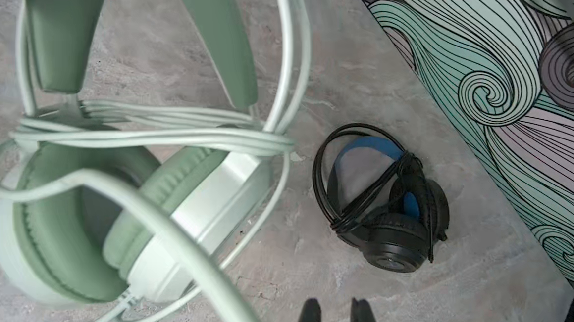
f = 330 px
Would carrying the mint-green headset to the black headphones move it farther from the camera or closer to the camera?
=> Farther.
Assess: is the black headphones too wide for a finger spread of 17 cm?
=> Yes.
Which way must the black headphones move to reach the mint-green headset, left or right?
=> Left.
